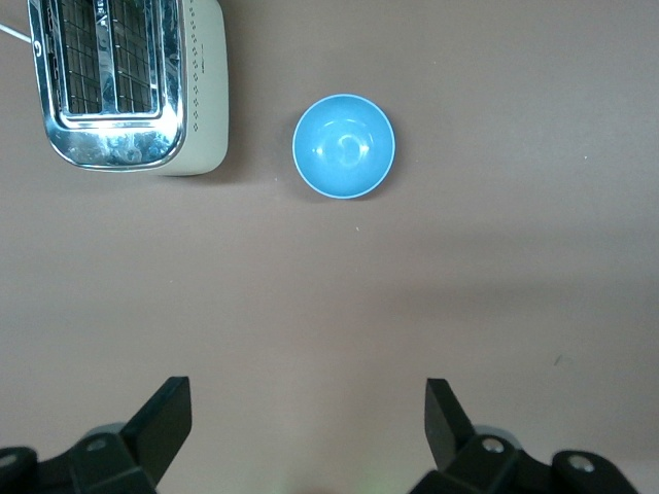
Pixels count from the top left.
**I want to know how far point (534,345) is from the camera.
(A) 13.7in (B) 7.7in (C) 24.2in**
C

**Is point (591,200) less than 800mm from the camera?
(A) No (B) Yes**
B

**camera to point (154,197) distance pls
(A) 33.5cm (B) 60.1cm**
B

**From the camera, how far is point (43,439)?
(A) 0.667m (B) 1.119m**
A

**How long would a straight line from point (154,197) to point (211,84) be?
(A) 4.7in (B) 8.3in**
B

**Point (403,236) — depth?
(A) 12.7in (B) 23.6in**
B

